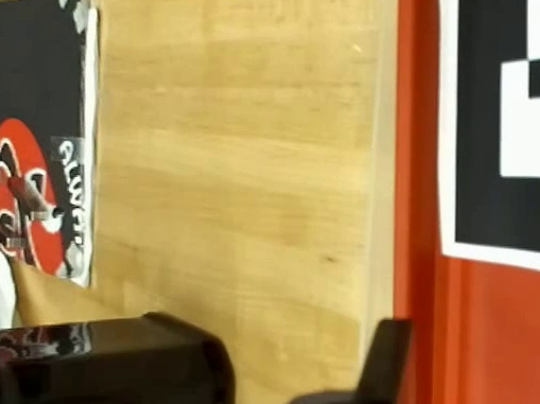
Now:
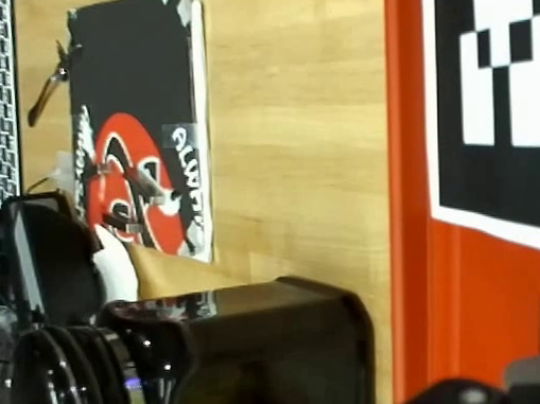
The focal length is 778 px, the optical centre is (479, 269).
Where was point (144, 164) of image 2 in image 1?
[31, 176]
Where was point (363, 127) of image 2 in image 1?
[242, 161]
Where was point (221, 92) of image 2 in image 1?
[110, 108]
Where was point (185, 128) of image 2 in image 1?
[72, 142]
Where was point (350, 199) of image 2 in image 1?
[223, 237]
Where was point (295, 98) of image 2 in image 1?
[179, 121]
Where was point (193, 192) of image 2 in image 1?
[75, 211]
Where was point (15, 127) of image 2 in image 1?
out of view
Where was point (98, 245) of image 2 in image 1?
out of view
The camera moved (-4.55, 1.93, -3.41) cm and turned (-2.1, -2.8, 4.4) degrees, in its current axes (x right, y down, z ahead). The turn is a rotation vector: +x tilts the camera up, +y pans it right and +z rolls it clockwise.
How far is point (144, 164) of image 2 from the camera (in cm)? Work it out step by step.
Match in image 1: (31, 176)
Lens distortion: small
Corrected for the turn = (31, 176) rotated by (2.1, 2.8, -4.4) degrees = (72, 182)
Shift in x = 72 − 144 = -72 px
Pixels from centre = 72 − 479 = -407 px
Depth = (focal length × move right − pixels from centre × move ahead) ÷ shift = (778 × (-4.55) − (-407) × (-3.41)) ÷ (-72) = (-3539.9 − 1387.87) ÷ (-72) = -4927.77 ÷ (-72) = 68.4 cm
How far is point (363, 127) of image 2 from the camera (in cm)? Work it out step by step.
Match in image 1: (242, 161)
Lens distortion: small
Corrected for the turn = (242, 161) rotated by (2.1, 2.8, -4.4) degrees = (273, 150)
Shift in x = 273 − 363 = -90 px
Pixels from centre = 273 − 479 = -206 px
Depth = (focal length × move right − pixels from centre × move ahead) ÷ shift = (778 × (-4.55) − (-206) × (-3.41)) ÷ (-90) = (-3539.9 − 702.46) ÷ (-90) = -4242.36 ÷ (-90) = 47.1 cm
